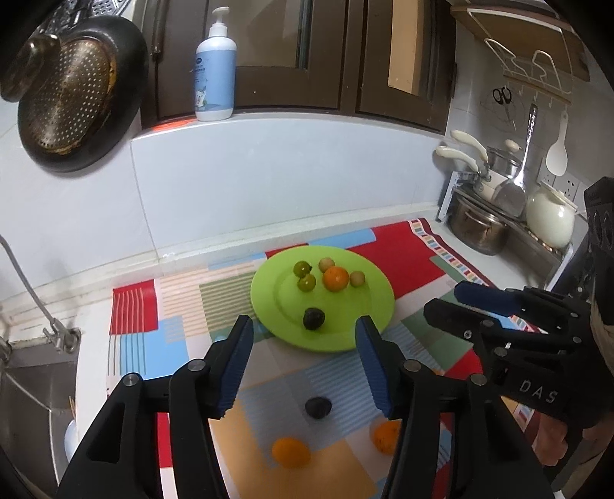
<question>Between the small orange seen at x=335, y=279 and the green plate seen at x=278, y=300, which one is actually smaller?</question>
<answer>The small orange</answer>
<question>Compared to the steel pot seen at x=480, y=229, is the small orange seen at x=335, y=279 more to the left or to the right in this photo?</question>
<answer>Left</answer>
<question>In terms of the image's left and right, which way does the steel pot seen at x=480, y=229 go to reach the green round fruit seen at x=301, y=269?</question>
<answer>Left</answer>
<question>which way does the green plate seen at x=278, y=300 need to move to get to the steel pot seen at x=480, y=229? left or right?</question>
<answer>Right</answer>
